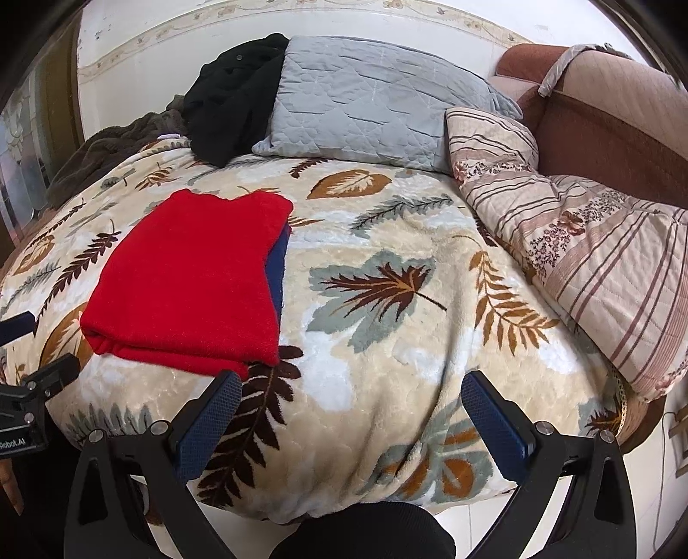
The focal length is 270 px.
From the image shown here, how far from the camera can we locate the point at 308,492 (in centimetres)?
15.4

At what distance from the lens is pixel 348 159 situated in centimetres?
53.5

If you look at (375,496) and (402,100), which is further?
(402,100)

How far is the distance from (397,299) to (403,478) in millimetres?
165

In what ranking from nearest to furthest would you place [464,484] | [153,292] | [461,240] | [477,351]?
[464,484]
[153,292]
[477,351]
[461,240]

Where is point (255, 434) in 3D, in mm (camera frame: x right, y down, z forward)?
(-69, 105, 168)

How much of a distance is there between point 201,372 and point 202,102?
69.4 centimetres

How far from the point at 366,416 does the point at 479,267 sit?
0.20 metres

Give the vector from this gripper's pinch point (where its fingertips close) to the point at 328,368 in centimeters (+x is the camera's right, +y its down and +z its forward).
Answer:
(-1.7, 2.3, 7.5)

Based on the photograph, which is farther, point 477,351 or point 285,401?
point 477,351

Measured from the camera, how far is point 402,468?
0.16m

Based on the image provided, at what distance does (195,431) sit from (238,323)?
12.1 centimetres

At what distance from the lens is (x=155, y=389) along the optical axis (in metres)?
0.17

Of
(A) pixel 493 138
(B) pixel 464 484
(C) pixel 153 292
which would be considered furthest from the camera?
(A) pixel 493 138

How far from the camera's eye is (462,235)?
30.3 cm

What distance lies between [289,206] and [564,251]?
355mm

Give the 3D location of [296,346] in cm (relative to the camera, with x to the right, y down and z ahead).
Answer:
(-4.3, 4.4, 21.7)

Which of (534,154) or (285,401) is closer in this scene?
(285,401)

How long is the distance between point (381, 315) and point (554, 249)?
0.25 meters

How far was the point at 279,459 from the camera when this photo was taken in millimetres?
161

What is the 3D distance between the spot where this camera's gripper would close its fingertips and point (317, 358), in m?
0.09

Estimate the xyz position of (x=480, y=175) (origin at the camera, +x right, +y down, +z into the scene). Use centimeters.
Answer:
(25.6, -23.0, 43.4)

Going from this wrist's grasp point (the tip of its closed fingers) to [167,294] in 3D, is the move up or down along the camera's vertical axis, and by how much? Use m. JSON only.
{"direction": "up", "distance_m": 0.036}

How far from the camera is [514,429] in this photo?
63 millimetres

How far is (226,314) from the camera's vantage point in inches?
7.20

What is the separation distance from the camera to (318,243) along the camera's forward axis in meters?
0.32

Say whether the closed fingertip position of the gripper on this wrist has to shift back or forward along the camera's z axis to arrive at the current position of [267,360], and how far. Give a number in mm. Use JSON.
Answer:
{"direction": "forward", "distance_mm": 52}
